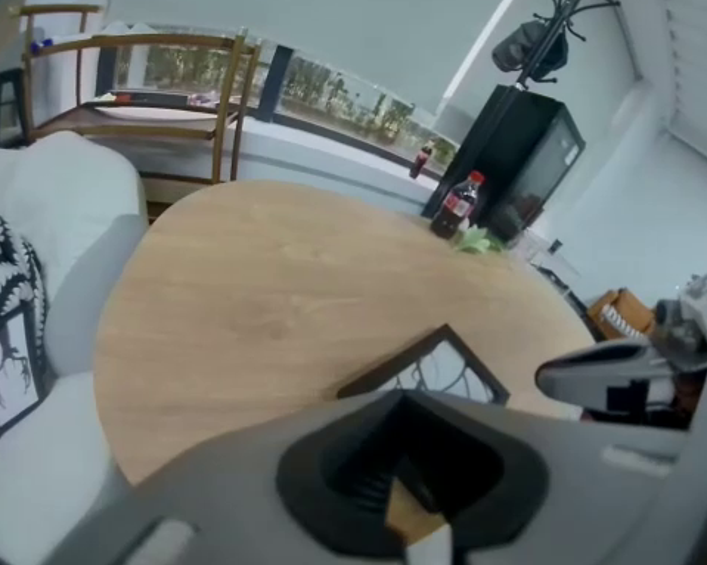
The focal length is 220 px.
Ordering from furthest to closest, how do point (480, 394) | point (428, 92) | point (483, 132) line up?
point (428, 92) > point (483, 132) > point (480, 394)

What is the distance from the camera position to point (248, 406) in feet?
0.443

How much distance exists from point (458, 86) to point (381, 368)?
1367mm

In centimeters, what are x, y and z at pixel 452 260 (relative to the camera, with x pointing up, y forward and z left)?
(4.2, 39.2, -18.6)

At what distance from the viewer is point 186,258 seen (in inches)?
7.77

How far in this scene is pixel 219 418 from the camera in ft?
0.404

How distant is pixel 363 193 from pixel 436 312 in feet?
2.997

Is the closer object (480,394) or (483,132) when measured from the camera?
(480,394)

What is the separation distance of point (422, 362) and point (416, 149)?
1.392m

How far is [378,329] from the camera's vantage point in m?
0.218

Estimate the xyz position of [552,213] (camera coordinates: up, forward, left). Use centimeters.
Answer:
(70.2, 161.1, -194.4)

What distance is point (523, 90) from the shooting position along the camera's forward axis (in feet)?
1.669

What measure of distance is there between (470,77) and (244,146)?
45.10 inches

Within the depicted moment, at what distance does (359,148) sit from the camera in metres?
1.117

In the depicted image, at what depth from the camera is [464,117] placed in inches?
38.22

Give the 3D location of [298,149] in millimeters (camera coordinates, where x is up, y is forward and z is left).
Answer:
(533, 827, 235)

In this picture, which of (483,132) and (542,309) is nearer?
(542,309)

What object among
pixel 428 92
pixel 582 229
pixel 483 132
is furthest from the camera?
pixel 582 229

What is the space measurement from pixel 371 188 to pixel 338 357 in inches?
39.27

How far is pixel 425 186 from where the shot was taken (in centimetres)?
109.5

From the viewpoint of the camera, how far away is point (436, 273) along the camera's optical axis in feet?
1.106

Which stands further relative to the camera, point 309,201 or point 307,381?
point 309,201

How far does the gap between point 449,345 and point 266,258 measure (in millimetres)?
218
